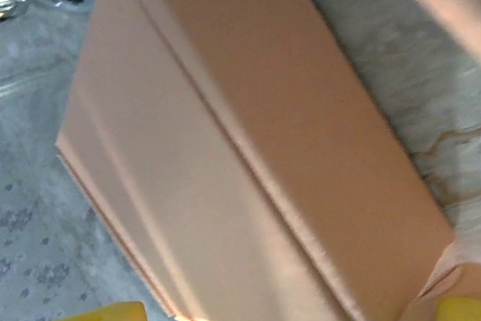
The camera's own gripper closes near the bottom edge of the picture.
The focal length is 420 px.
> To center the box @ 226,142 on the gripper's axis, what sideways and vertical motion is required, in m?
Move 0.014 m left and 0.036 m up.
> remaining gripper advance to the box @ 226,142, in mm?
Approx. 15 mm.
